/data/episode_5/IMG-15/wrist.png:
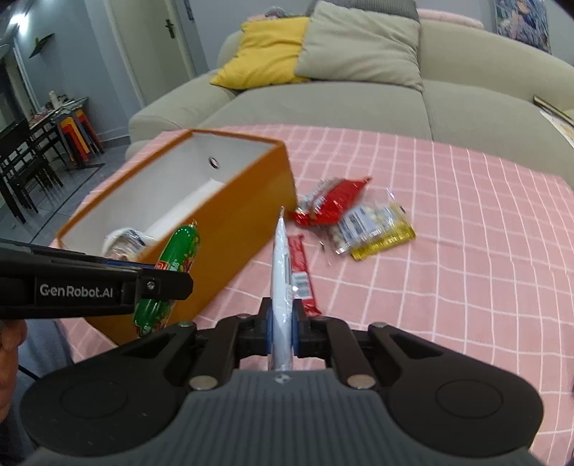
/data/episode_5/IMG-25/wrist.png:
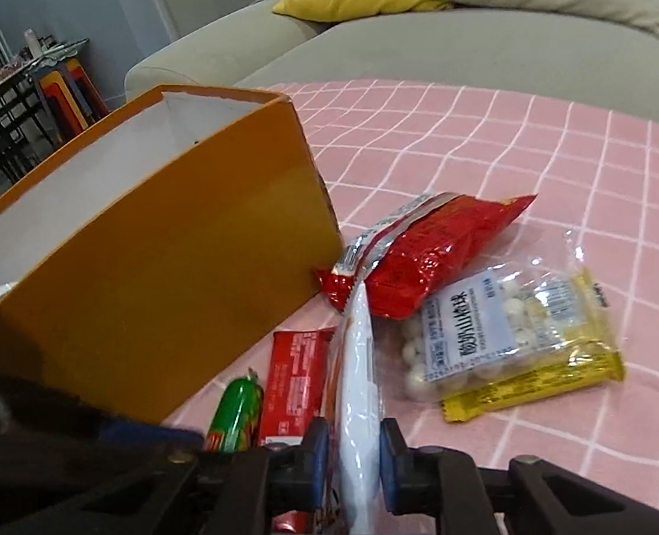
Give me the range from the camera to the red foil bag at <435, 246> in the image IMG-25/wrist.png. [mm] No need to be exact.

about 203 mm

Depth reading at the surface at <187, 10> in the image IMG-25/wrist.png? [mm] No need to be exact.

about 2057 mm

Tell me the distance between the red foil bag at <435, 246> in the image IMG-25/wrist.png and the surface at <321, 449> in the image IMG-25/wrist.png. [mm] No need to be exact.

about 124 mm

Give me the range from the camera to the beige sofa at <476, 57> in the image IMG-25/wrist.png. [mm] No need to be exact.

about 487 mm

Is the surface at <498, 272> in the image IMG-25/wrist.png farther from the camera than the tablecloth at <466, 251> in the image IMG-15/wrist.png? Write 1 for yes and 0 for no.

0

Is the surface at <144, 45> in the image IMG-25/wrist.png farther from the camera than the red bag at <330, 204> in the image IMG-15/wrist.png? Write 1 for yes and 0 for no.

1

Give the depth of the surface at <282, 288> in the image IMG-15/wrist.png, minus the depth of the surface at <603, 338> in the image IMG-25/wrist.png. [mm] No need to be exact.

-29 mm

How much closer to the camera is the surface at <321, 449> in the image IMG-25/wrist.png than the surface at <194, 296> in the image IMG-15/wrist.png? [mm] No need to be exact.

176 mm

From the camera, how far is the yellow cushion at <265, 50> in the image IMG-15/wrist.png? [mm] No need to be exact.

about 851 mm

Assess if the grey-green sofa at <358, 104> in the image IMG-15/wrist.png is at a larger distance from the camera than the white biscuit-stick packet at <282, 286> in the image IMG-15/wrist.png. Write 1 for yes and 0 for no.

1

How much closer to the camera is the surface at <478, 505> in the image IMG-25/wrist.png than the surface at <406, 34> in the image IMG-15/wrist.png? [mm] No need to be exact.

631 mm

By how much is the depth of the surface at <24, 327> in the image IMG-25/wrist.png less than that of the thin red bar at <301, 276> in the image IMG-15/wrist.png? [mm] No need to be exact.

141 mm

